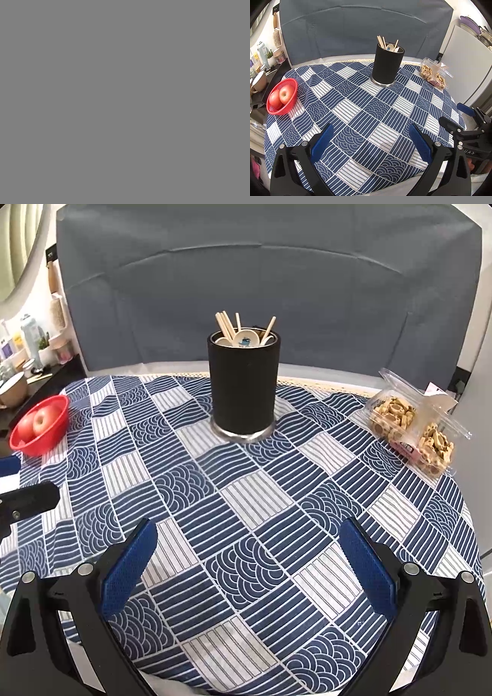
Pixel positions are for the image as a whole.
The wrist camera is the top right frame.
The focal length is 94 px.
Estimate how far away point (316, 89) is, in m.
0.339
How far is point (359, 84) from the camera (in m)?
0.383
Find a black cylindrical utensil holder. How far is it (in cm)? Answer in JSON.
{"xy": [386, 66], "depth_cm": 32.2}
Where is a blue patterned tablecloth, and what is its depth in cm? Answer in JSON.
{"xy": [365, 114], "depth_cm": 30.4}
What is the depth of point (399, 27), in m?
0.422
